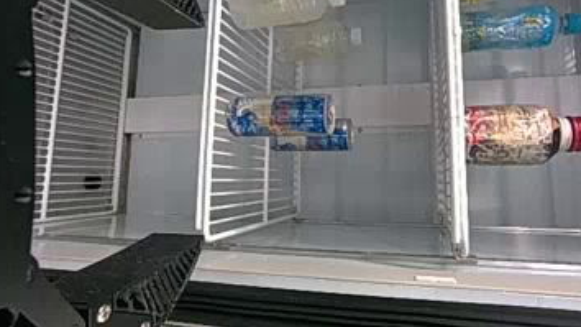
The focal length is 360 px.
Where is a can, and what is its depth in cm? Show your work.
Location: (266, 115)
Opposite edges: (279, 95), (281, 135)
Apparent span = √((281 − 279)² + (135 − 95)²) = 40 px
Real span ≈ 5.0 cm
Distance = focal length × real span ÷ apparent span = 360 × 5.0 ÷ 40 = 45.0 cm
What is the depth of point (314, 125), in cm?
44.2
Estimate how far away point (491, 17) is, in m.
0.538
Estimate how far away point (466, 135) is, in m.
0.376
